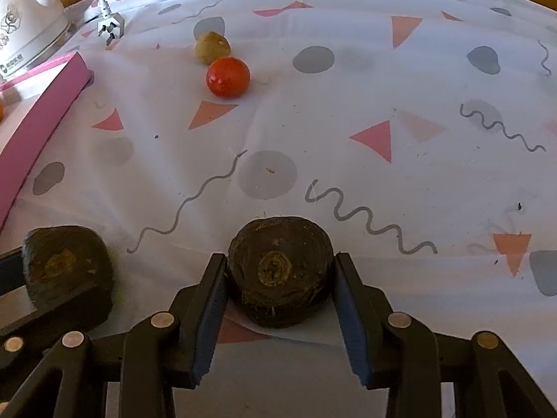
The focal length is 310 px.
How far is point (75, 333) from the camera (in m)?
0.064
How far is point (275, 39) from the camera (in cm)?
23.0
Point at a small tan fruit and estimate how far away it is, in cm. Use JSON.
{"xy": [212, 46], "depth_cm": 21.1}
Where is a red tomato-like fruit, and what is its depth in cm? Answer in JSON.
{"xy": [229, 75], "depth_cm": 18.4}
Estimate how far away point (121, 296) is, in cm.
11.9
